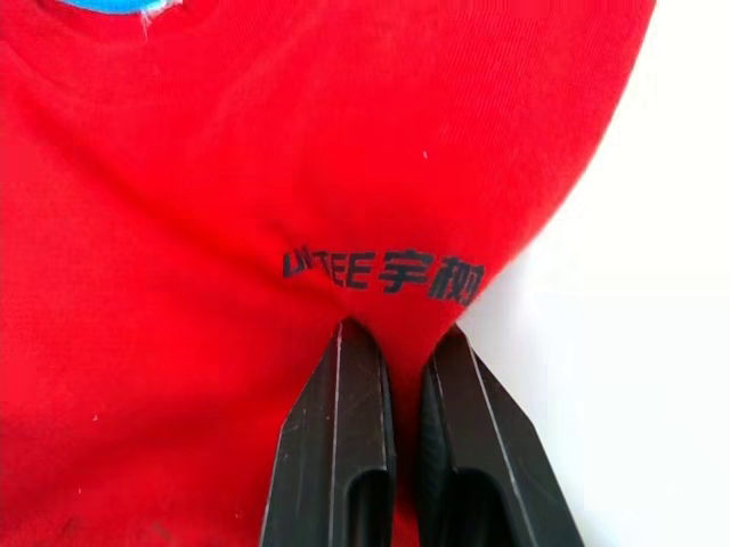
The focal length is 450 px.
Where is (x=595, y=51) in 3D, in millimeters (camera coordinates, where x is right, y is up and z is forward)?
(37, 35, 71)

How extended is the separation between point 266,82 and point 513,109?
0.164ft

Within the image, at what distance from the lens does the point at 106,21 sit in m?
0.110

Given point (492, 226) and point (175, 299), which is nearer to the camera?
point (492, 226)

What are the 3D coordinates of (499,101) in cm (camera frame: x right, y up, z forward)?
(2.0, 2.5, 6.8)

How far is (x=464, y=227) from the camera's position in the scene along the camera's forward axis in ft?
0.221

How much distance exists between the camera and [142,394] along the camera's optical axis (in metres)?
0.096

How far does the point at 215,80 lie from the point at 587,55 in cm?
7.5

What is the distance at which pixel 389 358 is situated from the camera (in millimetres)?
70

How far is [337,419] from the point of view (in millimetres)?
63

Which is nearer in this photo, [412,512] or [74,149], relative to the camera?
[412,512]

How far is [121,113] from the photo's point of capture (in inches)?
4.17

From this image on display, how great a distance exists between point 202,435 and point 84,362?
0.030 m

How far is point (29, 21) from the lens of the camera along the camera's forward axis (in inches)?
4.44

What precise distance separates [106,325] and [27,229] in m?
0.030

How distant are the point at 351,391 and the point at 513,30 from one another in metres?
0.061

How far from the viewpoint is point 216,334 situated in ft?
0.319

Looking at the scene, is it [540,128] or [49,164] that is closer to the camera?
[540,128]

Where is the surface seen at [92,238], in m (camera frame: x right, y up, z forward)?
(-0.062, 0.007, 0.101)

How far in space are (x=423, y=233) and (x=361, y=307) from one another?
16 mm

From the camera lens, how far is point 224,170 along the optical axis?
96 millimetres
